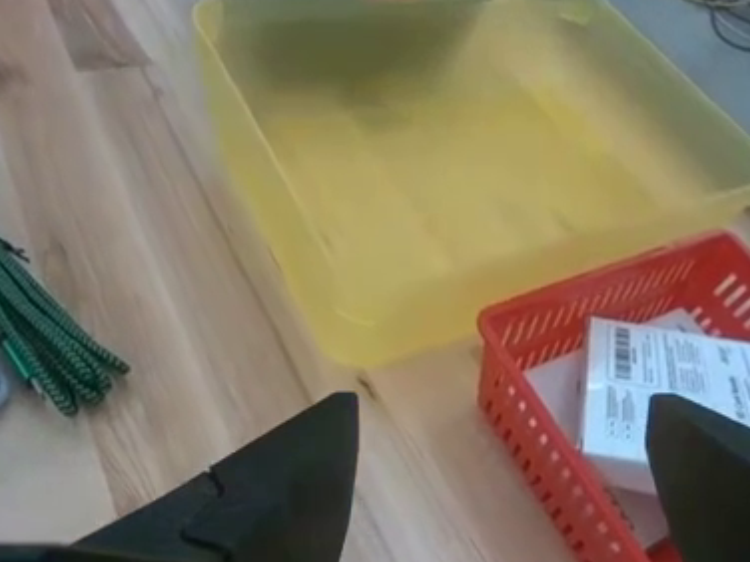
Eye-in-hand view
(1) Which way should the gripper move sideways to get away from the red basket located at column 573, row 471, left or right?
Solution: Left.
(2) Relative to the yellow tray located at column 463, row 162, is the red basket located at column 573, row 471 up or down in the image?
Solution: Down.
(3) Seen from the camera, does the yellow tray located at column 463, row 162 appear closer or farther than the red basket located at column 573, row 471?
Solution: Farther.
